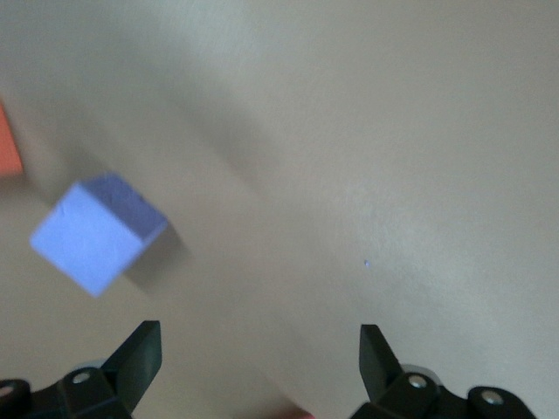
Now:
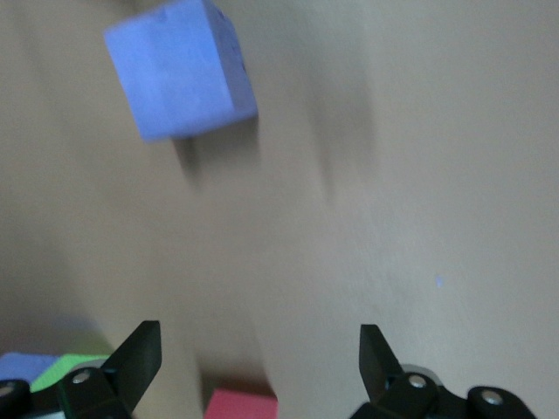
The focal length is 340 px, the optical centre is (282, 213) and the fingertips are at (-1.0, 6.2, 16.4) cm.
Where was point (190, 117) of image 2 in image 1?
[117, 263]
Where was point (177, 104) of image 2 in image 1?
[104, 259]
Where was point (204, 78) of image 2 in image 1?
[112, 234]
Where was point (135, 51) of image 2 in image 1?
[57, 242]
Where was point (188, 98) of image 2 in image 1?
[108, 252]
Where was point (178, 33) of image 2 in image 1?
[79, 216]
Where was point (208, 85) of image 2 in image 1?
[116, 237]
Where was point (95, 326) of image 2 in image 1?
out of view
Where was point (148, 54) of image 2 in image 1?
[66, 240]
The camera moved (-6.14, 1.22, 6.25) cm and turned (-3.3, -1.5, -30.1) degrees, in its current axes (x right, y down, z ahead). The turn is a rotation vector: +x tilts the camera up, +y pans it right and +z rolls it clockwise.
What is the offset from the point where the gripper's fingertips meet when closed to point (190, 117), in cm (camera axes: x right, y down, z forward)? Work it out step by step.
Match in image 1: (117, 263)
Lens distortion: small
Corrected for the turn = (117, 263) rotated by (3.3, 1.5, 30.1) degrees = (130, 158)
Disparity in x = 130 - 190 = -60 px
Pixels from centre = 130 - 282 = -152 px
Depth = (focal length × move right - pixels from centre × move ahead) / disparity = (340 × (-6.14) - (-152) × 6.25) / (-60) = (-2087.6 - (-950)) / (-60) = -1137.6 / (-60) = 19.0 cm
Right of the camera = (x - centre x) × depth / focal length = (190 - 282) × 19.0 / 340 = -5.1 cm
Down from the camera = (y - centre y) × depth / focal length = (117 - 213) × 19.0 / 340 = -5.4 cm
From the fingertips = (right, down, depth) - fingertips = (-5.1, -5.4, 19.0) - (-1.0, 6.2, 16.4) = (-4.1, -11.6, 2.6) cm
Between the fingers? no
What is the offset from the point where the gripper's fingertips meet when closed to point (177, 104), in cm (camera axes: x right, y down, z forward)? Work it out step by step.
Match in image 1: (104, 259)
Lens distortion: small
Corrected for the turn = (104, 259) rotated by (3.3, 1.5, 30.1) degrees = (120, 148)
Disparity in x = 120 - 177 = -57 px
Pixels from centre = 120 - 282 = -162 px
Depth = (focal length × move right - pixels from centre × move ahead) / disparity = (340 × (-6.14) - (-162) × 6.25) / (-57) = (-2087.6 - (-1012.5)) / (-57) = -1075.1 / (-57) = 18.9 cm
Right of the camera = (x - centre x) × depth / focal length = (177 - 282) × 18.9 / 340 = -5.8 cm
Down from the camera = (y - centre y) × depth / focal length = (104 - 213) × 18.9 / 340 = -6.1 cm
From the fingertips = (right, down, depth) - fingertips = (-5.8, -6.1, 18.9) - (-1.0, 6.2, 16.4) = (-4.8, -12.3, 2.5) cm
Between the fingers? no
